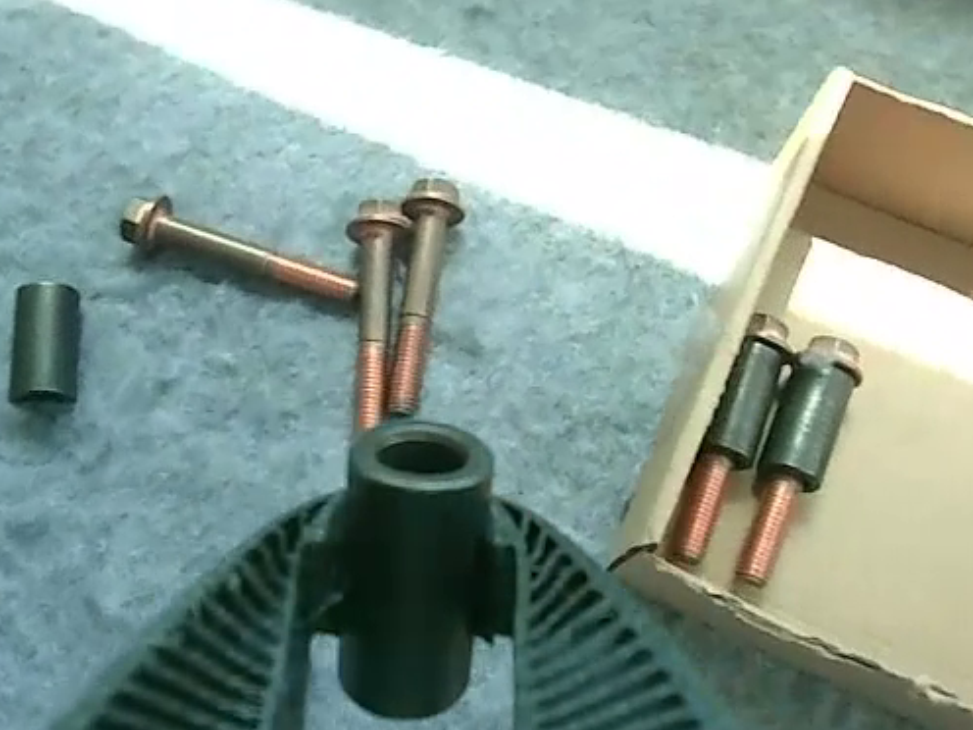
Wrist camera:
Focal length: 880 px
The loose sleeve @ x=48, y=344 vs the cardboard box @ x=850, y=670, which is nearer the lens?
the cardboard box

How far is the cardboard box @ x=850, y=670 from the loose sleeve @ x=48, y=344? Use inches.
about 8.7 inches

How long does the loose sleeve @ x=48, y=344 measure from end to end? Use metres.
about 0.035 metres

